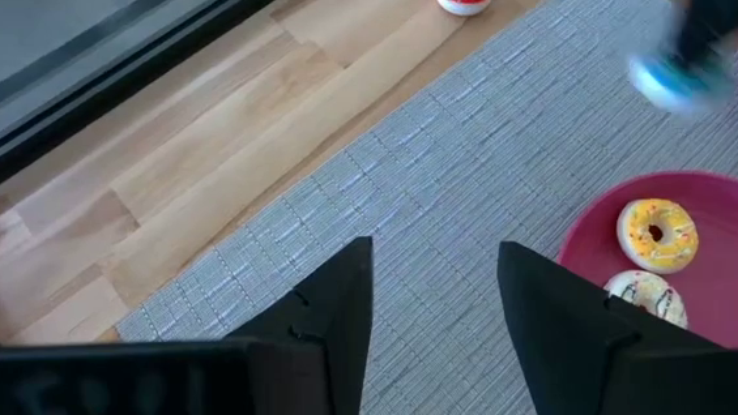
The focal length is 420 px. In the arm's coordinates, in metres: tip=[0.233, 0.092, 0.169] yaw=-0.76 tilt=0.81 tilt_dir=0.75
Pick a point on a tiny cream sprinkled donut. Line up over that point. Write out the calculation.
Tiny cream sprinkled donut: pixel (639, 286)
Where the gripper would land: (405, 335)
Error right in the image ≈ 0.140 m
Error up in the image ≈ 0.024 m
Image right, in the arm's axes = (cos(yaw), sin(yaw)) = (cos(-0.76), sin(-0.76)) = (0.725, -0.689)
Image up, in the arm's axes = (-sin(yaw), cos(yaw)) = (0.689, 0.725)
Move = error right × image right + error up × image up = 0.140 × (0.725, -0.689) + 0.024 × (0.689, 0.725) = (0.118, -0.079) m
New position = tip + move = (0.233, 0.092) + (0.118, -0.079) = (0.351, 0.013) m
Distance to move = √(0.118² + (-0.079)²) = 0.142 m
Lined up before moving (within 0.02 m)? 0.142 ≥ 0.02, so no
